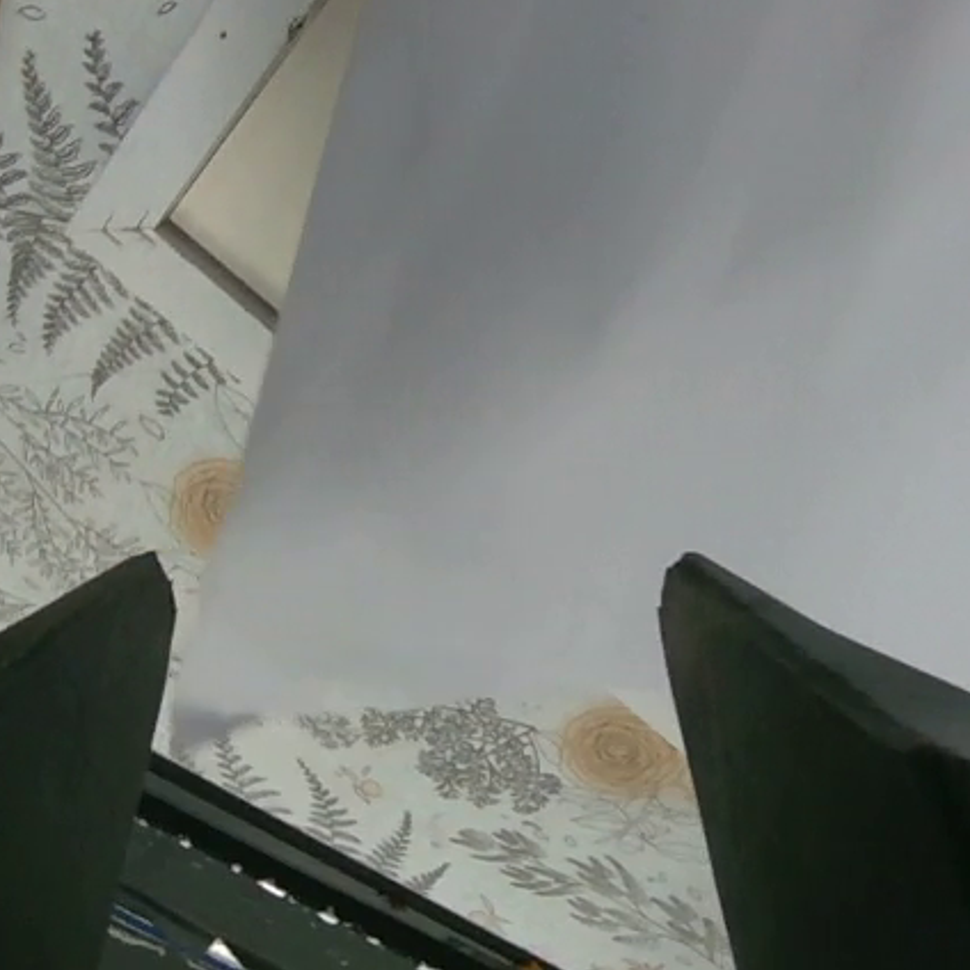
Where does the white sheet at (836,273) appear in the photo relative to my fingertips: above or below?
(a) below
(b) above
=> (b)
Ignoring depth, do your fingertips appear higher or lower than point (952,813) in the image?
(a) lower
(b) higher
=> (b)
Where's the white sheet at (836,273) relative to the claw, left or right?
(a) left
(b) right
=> (b)
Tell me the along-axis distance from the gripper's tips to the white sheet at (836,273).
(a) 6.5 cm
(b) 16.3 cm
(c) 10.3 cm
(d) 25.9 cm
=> (c)
